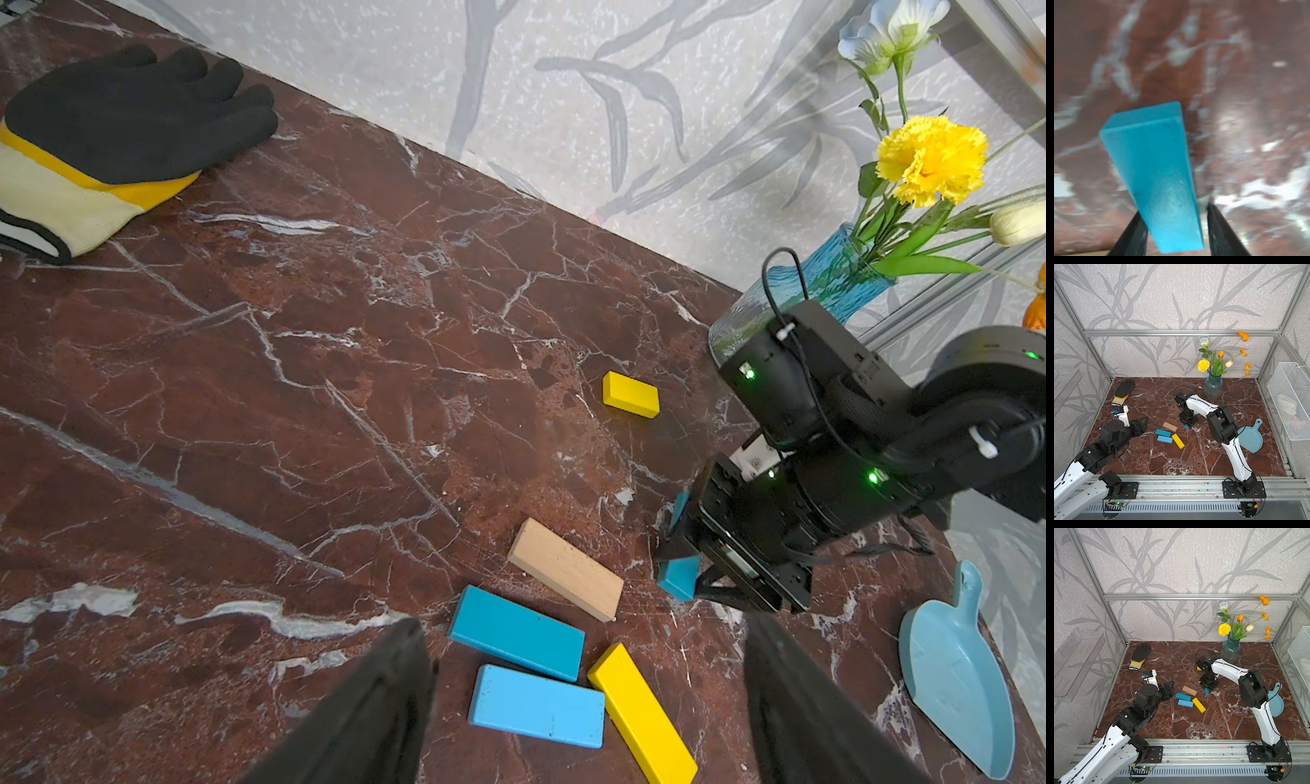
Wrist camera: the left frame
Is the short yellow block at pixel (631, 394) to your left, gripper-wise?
no
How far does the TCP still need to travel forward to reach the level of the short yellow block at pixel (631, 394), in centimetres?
34.1 cm
